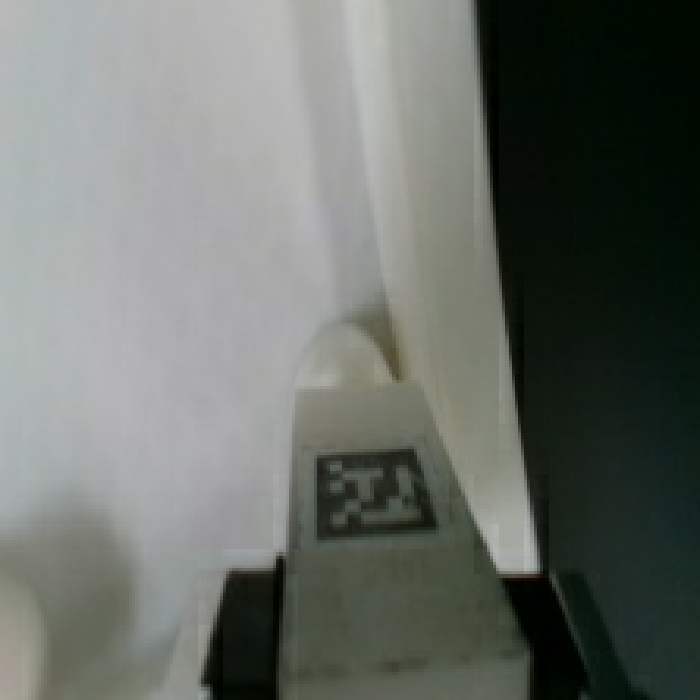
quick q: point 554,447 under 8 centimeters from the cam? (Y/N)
N
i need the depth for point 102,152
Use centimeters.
Point 102,152 sits about 14.0 centimeters away.
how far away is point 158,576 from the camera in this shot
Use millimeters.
The camera is 159 millimeters from point 158,576.
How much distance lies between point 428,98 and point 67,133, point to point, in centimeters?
They're about 9.9 centimeters apart.
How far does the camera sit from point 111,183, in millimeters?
That's 142 millimeters.
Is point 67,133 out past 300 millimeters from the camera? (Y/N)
N
